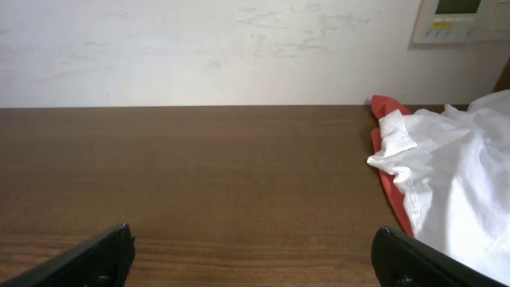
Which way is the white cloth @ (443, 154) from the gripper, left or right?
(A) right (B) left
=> A
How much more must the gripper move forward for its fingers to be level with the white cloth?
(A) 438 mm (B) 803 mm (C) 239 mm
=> C
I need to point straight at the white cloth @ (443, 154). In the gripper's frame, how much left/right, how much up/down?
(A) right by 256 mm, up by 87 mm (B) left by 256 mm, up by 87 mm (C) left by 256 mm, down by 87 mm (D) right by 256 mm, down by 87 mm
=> D
